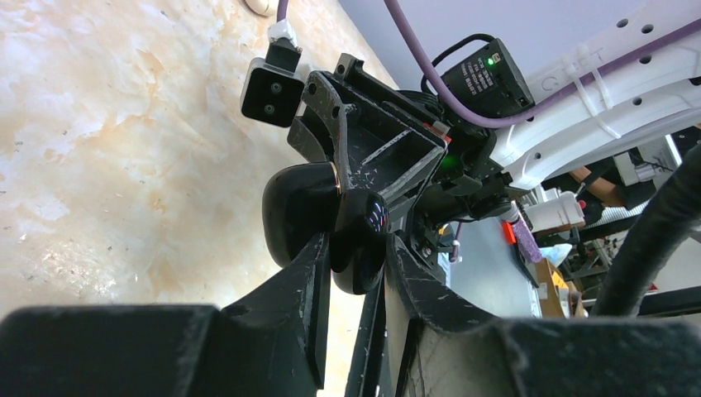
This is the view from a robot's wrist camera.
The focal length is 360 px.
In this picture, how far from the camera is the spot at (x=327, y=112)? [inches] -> ~8.6 inches.
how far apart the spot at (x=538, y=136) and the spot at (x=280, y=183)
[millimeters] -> ~278 millimeters.
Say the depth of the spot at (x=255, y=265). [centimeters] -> ~27.4 centimeters.
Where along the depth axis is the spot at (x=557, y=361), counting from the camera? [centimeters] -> ~3.2 centimeters.
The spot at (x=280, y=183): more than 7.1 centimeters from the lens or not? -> Yep.
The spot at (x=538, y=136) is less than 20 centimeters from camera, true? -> Nope.
